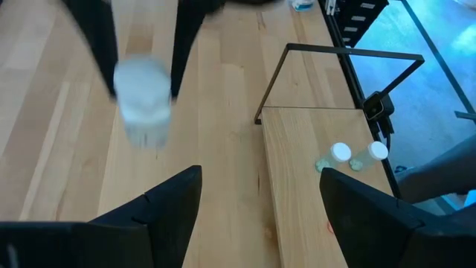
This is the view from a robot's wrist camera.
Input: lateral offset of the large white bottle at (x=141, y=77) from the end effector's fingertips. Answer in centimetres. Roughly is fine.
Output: Left: 8cm
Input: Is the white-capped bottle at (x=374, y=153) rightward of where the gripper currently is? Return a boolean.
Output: True
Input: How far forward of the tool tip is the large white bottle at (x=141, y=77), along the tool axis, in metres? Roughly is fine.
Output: 0.07m
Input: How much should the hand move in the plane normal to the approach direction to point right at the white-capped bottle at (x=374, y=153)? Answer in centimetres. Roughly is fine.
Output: Right: 18cm, down: 8cm
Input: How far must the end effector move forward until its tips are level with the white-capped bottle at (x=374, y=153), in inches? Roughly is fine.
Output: 8in
